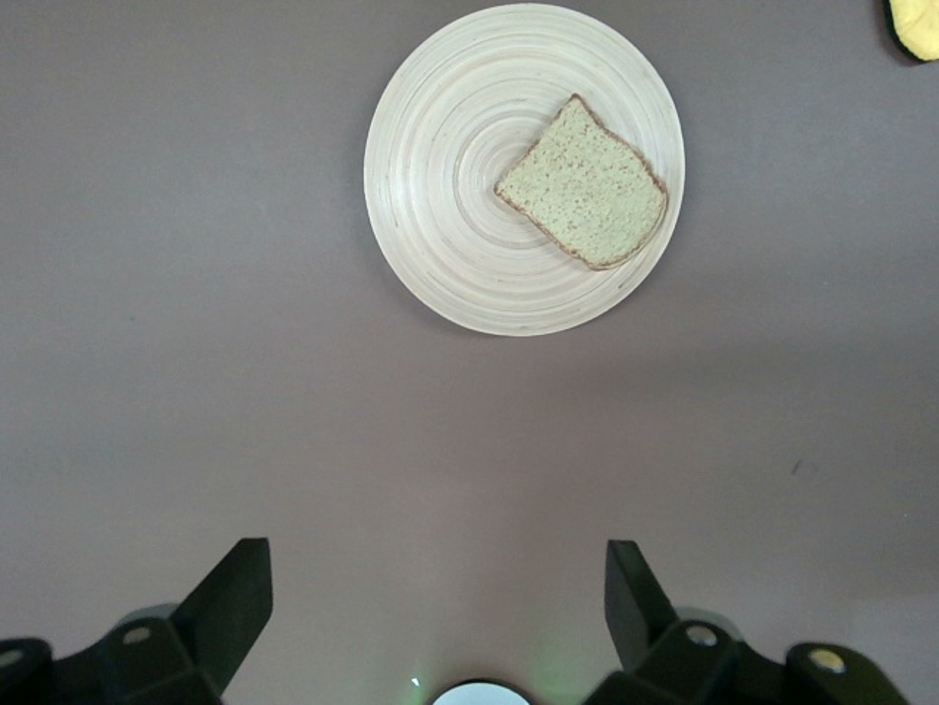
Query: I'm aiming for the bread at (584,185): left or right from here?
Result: right
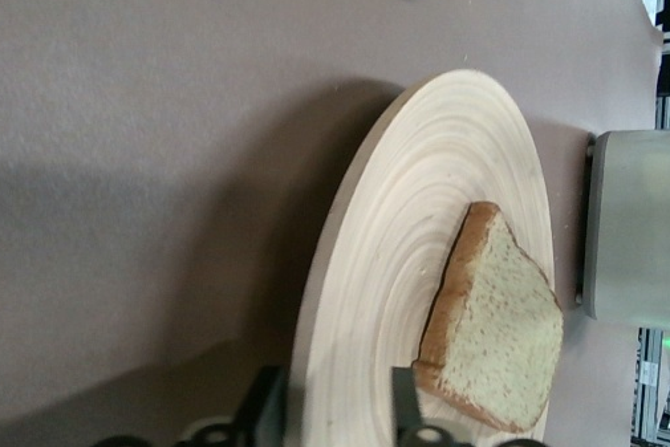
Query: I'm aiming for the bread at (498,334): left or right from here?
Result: right
